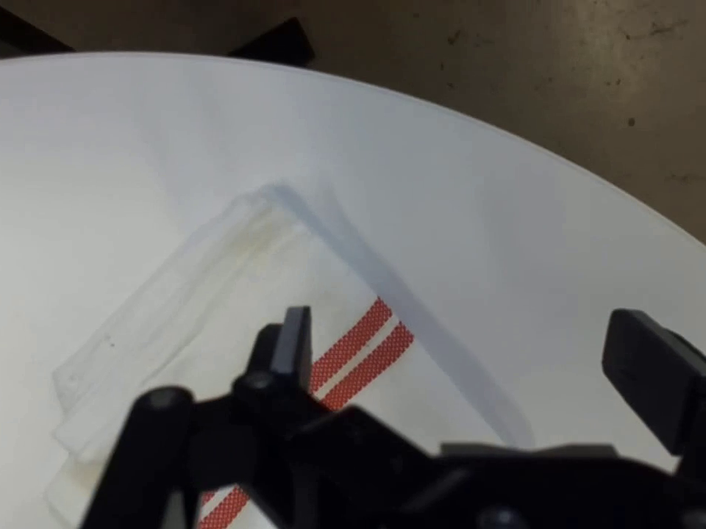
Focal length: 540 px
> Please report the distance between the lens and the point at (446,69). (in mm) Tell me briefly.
From the viewpoint of this photo, the point at (446,69) is 993 mm away.
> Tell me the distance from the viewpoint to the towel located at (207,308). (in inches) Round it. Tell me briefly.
In this image, the depth of the towel located at (207,308) is roughly 10 in.
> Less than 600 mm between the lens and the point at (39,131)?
yes
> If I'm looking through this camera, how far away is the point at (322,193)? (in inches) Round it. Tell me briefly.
Looking through the camera, the point at (322,193) is about 10 in away.
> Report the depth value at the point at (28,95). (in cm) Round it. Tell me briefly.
Seen from the camera, the point at (28,95) lies at a depth of 25 cm.
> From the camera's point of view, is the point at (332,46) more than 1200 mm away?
no
